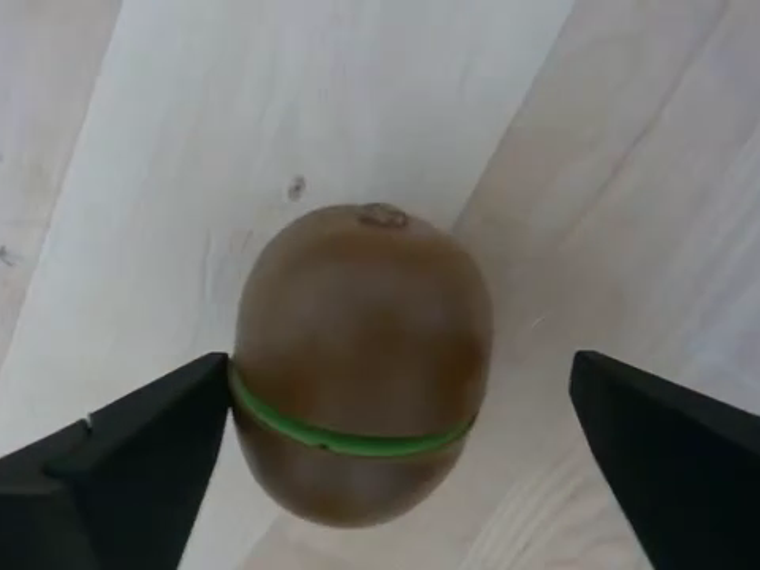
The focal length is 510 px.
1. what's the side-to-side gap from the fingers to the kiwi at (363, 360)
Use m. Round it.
Left by 0.01 metres.
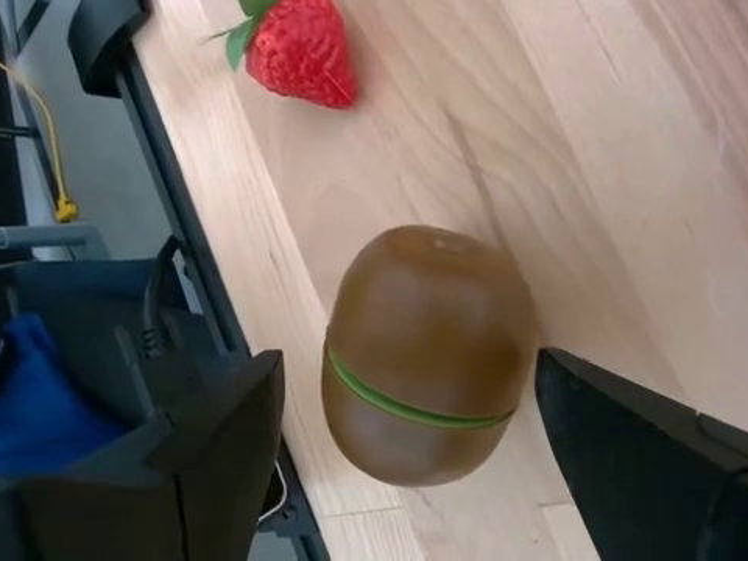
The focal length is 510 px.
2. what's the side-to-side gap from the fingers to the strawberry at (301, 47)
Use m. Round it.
Left by 0.03 metres.
